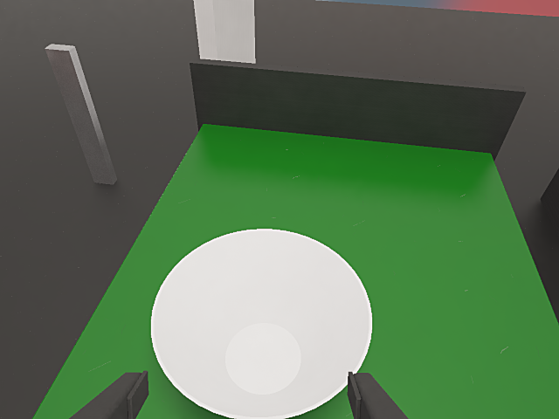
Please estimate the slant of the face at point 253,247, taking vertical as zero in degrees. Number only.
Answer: 30
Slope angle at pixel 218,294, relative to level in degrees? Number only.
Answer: 58
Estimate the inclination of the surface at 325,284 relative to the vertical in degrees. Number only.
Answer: 31
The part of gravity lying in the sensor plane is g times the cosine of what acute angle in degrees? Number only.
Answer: 42
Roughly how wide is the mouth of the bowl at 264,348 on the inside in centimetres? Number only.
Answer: 18
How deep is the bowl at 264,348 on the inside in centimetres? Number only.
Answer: 9
